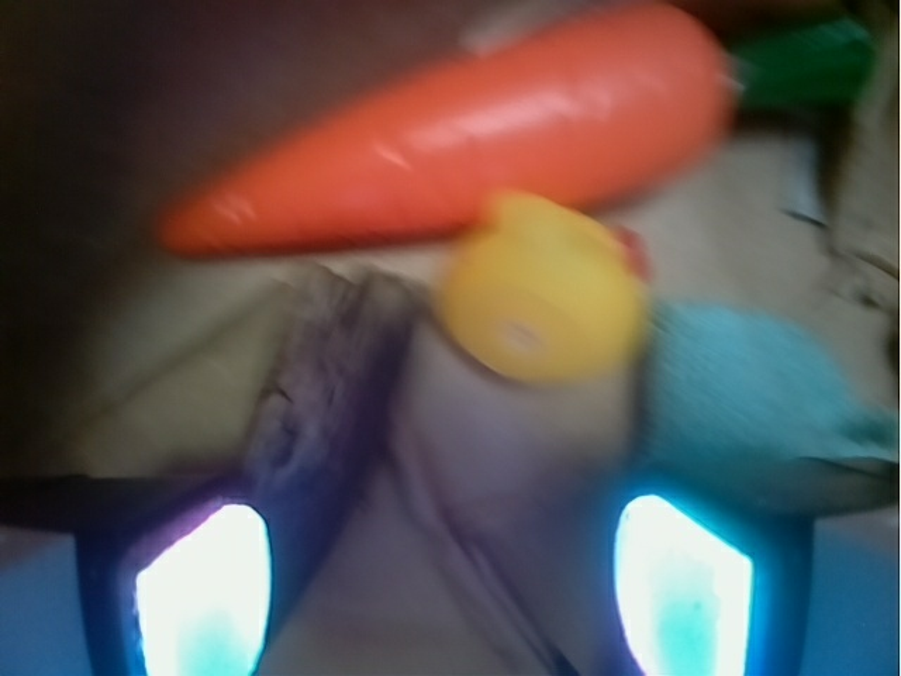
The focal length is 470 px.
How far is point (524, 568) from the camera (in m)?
0.086
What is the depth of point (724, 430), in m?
0.084
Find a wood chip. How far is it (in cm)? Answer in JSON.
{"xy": [317, 409], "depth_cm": 7.7}
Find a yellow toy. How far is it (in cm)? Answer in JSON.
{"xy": [544, 289], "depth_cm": 6.4}
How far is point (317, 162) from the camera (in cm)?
6.7
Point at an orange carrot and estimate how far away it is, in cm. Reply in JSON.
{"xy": [451, 128], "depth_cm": 6.4}
